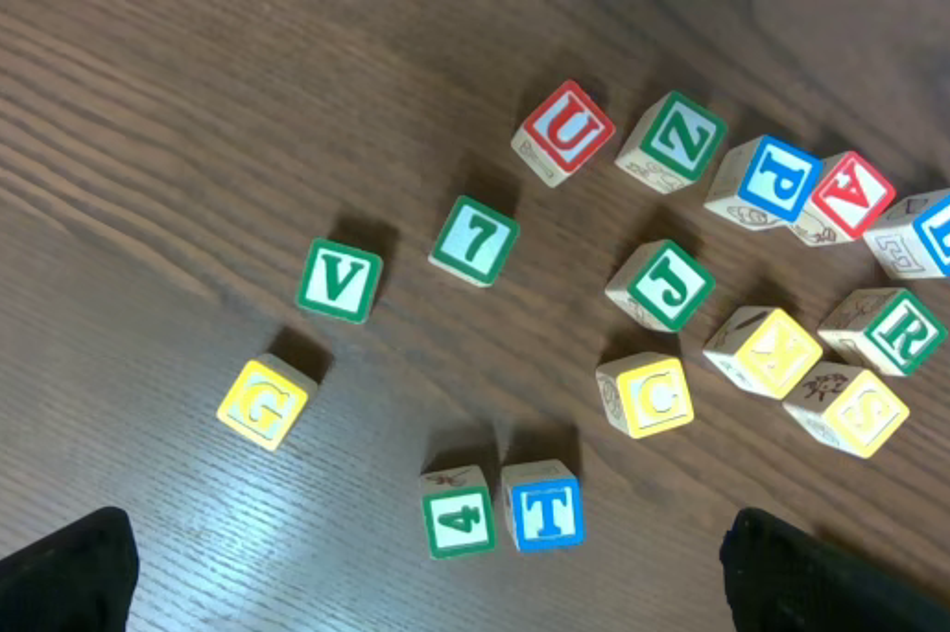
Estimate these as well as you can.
Q1. sideways offset the B-sided cube at (661, 286) vs gripper
A1. right by 10.3 cm

Q2. The yellow cube at (270, 393) within 7 cm of the fingers' ends? Reply YES or NO.
A2. NO

Q3. Work out how far left or right the yellow-edged wooden cube at (762, 351) is from the claw.
A3. right by 14.9 cm

